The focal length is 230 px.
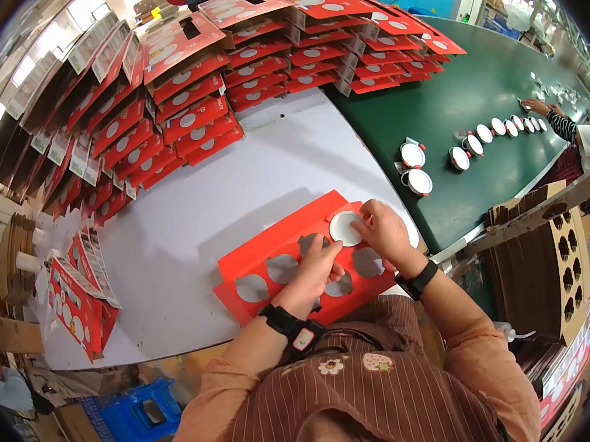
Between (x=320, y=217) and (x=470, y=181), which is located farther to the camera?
(x=470, y=181)

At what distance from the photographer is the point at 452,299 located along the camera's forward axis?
0.951 feet

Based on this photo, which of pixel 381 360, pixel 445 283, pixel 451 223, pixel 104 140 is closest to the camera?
pixel 381 360

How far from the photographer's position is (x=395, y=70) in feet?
1.879

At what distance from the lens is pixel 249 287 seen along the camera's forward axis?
1.646ft

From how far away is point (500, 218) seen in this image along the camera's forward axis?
1.415 ft

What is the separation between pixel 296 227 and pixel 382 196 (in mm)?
242

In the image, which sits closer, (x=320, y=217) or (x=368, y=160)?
(x=320, y=217)

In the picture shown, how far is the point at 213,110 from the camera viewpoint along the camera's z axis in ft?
1.565

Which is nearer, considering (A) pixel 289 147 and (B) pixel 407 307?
(B) pixel 407 307

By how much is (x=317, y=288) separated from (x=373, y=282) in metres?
0.146

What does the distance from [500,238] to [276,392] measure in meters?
0.520

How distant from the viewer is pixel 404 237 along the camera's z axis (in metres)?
0.381

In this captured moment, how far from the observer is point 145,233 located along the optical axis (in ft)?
2.019

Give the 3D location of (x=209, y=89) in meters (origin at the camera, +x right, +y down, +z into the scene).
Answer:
(-0.192, -0.297, 0.423)

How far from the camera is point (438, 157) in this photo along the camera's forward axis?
567mm

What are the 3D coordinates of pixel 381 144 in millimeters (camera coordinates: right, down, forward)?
(250, -222, 597)

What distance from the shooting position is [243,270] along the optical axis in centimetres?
44.6

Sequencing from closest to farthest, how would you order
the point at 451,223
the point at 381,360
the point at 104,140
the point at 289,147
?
the point at 381,360 → the point at 104,140 → the point at 451,223 → the point at 289,147

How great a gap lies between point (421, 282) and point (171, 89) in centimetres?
61.0

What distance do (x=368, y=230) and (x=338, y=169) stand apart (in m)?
0.235

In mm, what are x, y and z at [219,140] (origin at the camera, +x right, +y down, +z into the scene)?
(-218, -234, 605)

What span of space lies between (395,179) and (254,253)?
40.7 cm
